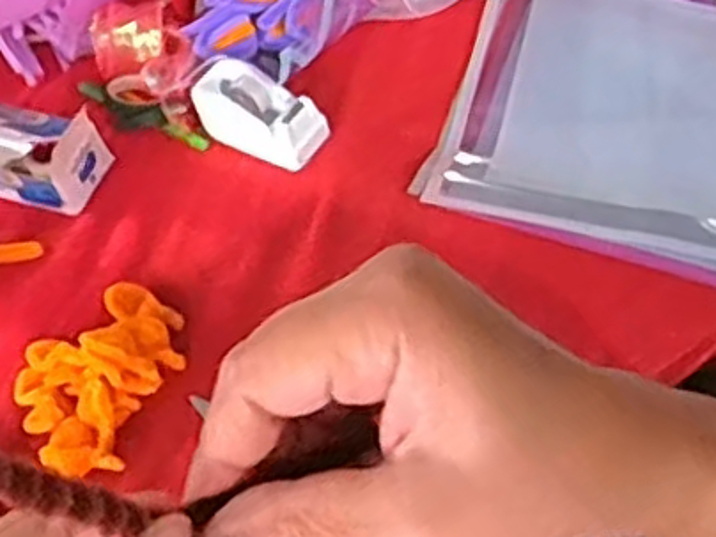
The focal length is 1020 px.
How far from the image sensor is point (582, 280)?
2.326ft

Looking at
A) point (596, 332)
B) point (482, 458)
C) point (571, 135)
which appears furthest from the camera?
point (571, 135)

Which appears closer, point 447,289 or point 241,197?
point 447,289

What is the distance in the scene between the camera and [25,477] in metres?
0.212

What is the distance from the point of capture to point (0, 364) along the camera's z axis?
0.745 meters

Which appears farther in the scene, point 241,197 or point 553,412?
point 241,197

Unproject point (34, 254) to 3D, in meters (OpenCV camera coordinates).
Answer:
(-0.241, -0.012, 0.788)

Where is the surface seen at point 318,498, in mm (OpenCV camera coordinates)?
(-9, 55, 251)

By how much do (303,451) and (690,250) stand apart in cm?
48.6

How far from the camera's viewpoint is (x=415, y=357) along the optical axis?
0.783 feet

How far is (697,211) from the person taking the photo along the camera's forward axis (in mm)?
718

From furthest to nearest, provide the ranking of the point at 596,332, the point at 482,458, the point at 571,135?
the point at 571,135 → the point at 596,332 → the point at 482,458

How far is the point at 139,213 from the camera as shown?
802 millimetres

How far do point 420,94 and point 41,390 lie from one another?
1.171 feet

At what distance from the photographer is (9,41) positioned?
35.17 inches

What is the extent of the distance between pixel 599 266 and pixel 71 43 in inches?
19.46

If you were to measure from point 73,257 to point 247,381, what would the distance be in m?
0.567

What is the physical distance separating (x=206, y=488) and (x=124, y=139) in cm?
62.2

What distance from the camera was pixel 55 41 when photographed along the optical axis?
0.894 m

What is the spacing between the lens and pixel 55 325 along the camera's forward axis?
756 mm

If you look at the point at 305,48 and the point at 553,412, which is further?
the point at 305,48

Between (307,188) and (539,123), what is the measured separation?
0.190m

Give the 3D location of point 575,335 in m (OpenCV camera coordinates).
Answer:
(0.151, 0.046, 0.706)
